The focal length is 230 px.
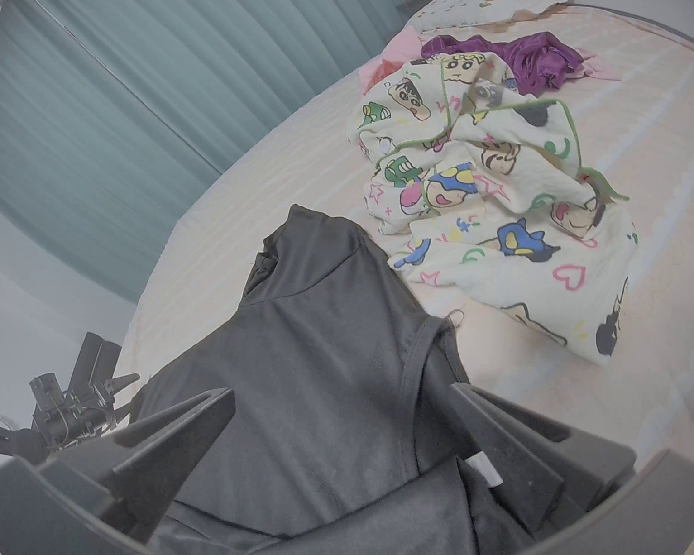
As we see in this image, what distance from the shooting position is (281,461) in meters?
0.151

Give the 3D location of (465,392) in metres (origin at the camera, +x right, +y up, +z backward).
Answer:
(0.047, -0.045, -0.082)

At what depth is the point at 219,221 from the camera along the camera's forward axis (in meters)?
0.586

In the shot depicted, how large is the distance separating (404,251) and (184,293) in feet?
1.641

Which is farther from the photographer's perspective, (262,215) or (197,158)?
(197,158)

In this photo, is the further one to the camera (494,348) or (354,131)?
(354,131)

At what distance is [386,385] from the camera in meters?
0.151

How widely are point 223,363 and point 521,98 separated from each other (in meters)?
0.371

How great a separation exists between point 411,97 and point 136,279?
8.091ft

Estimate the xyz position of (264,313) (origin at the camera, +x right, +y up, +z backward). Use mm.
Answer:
(-95, -42, -258)

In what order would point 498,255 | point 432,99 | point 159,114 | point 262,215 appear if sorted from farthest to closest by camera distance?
point 159,114, point 262,215, point 432,99, point 498,255

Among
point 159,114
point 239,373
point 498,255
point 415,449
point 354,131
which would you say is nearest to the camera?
point 415,449

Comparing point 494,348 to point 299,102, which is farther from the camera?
point 299,102

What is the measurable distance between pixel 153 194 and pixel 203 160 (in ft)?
1.484

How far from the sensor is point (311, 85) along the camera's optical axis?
1.139m

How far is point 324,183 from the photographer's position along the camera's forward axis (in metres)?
0.358

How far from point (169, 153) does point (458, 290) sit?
5.639ft

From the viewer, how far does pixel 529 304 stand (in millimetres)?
117

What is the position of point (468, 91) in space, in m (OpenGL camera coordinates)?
(0.092, 0.137, -0.135)

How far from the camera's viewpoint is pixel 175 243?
2.781 ft

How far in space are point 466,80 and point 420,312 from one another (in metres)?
0.175

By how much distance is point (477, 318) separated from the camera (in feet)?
0.488

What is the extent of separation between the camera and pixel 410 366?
14.2 centimetres
